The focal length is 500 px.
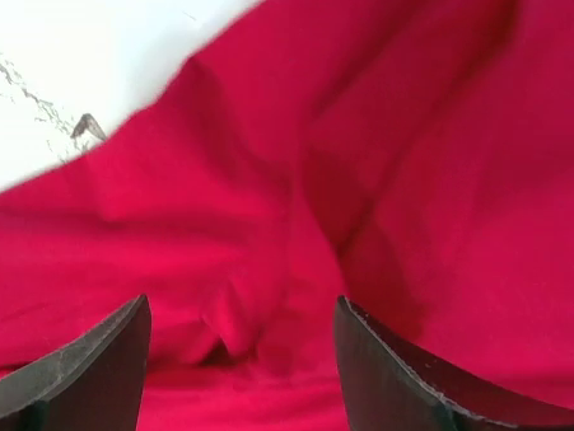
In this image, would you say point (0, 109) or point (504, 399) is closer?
point (504, 399)

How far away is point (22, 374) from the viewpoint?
0.086m

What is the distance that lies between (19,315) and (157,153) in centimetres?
14.0

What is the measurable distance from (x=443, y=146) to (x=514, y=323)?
0.076m

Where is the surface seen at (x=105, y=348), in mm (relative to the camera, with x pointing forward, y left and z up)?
(101, 38, -28)

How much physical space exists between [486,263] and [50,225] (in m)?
0.196

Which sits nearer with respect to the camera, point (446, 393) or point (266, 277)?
point (446, 393)

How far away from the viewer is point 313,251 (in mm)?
202

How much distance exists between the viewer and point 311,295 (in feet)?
0.674

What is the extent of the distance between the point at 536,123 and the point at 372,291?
0.082 m

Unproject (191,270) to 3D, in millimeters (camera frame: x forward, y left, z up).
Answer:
(216, 42, -24)

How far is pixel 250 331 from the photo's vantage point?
0.710 ft

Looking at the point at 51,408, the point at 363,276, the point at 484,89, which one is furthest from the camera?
the point at 363,276

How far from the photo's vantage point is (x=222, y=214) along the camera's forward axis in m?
0.205

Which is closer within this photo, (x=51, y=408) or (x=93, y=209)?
(x=51, y=408)

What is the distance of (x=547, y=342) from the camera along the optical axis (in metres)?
0.193

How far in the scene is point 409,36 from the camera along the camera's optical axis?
17.1cm

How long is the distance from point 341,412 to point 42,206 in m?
0.172

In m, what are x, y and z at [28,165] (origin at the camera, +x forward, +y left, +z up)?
(0.240, 0.129, 0.025)

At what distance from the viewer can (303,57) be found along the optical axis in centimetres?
18.4

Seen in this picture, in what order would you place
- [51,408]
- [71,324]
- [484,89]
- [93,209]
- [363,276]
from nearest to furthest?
[51,408] → [484,89] → [363,276] → [93,209] → [71,324]

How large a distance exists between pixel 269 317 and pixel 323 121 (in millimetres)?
86

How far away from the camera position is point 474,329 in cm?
20.0
